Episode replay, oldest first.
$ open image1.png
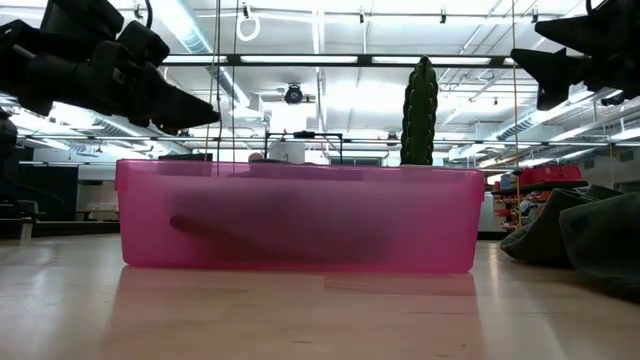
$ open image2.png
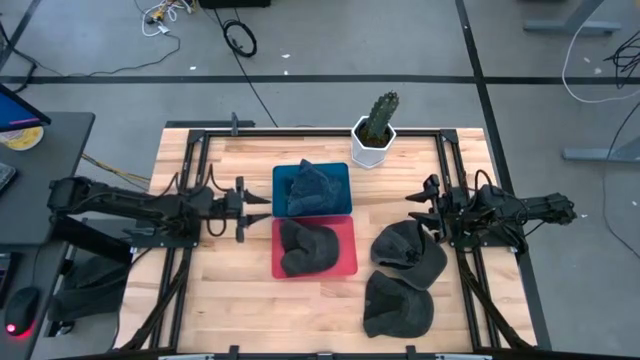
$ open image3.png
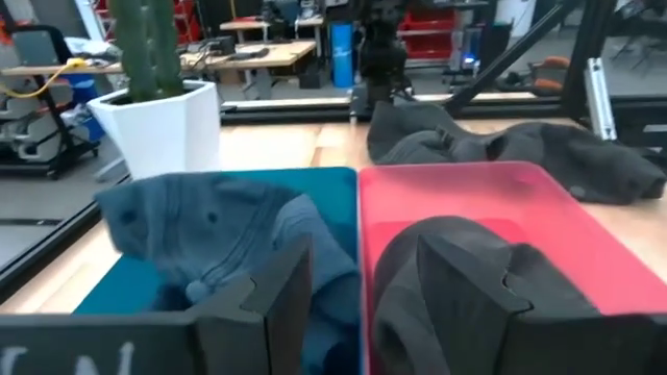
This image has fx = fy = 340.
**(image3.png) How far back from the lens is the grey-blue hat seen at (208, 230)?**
0.25 m

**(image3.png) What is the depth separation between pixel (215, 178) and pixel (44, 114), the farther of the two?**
2.33 m

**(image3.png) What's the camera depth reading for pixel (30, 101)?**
2.50 m

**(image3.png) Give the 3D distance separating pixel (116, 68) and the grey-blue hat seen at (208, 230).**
2.50 m

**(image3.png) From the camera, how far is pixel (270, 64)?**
2.03 m

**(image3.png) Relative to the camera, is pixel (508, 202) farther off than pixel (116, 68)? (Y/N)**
N

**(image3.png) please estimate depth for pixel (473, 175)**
0.37 m

